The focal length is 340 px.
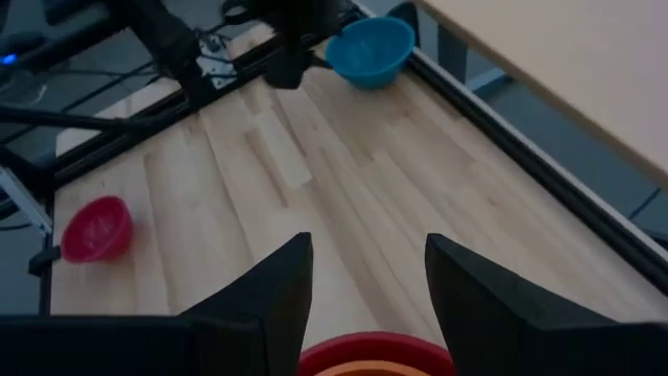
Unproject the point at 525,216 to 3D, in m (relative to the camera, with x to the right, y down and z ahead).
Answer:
(0.241, 0.033, 0.431)

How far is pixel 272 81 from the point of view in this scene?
48.0 cm

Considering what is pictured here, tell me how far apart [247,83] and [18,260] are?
0.543 metres

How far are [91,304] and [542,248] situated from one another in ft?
2.133

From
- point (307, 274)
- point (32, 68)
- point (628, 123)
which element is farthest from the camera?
point (32, 68)

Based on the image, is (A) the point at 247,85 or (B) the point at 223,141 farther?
(A) the point at 247,85

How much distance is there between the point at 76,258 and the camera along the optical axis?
52.8 cm

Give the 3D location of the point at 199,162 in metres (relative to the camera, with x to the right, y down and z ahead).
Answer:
(-0.255, -0.053, 0.635)

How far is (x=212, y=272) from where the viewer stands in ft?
1.648

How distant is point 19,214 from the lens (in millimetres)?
684

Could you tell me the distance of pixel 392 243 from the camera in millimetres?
457

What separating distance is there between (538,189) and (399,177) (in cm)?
18.4

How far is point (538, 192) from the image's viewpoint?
0.443m

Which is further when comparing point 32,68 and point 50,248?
point 32,68

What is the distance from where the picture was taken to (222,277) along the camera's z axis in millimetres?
494

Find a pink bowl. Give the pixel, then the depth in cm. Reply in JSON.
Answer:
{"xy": [96, 230], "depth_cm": 57.6}

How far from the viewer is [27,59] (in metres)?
0.921

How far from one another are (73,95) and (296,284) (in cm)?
285.2
